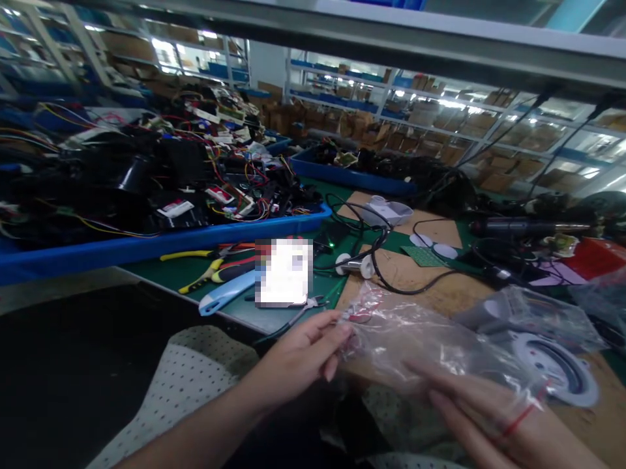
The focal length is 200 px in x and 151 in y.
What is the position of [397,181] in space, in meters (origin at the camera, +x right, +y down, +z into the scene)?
(0.327, -0.268, 0.751)

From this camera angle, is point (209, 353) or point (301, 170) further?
point (301, 170)

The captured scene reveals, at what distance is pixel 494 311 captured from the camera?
246 millimetres

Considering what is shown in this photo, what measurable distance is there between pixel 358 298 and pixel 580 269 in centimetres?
76.8

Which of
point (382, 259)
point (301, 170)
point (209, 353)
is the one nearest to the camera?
point (382, 259)

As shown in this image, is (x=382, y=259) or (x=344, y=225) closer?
(x=382, y=259)

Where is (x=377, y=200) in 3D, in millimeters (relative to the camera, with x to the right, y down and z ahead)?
(181, -125, 551)

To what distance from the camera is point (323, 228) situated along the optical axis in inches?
20.45

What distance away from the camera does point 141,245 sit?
36.2 cm

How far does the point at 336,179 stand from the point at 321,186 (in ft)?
0.238

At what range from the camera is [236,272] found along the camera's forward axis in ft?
1.218

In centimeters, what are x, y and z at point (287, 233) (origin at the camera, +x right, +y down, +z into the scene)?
(-5.5, -0.3, 47.6)

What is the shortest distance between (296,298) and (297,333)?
108 mm

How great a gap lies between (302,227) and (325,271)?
0.508 feet

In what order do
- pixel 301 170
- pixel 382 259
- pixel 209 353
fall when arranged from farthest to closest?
pixel 301 170 > pixel 209 353 > pixel 382 259

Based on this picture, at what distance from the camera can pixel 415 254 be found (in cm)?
46.0

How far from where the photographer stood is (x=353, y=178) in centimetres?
77.8

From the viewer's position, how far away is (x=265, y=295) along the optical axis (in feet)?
1.087

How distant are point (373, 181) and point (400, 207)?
0.778 feet

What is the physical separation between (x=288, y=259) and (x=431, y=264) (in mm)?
319

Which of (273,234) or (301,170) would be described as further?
(301,170)

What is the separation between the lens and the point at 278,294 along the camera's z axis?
1.099 feet

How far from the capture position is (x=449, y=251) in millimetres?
511
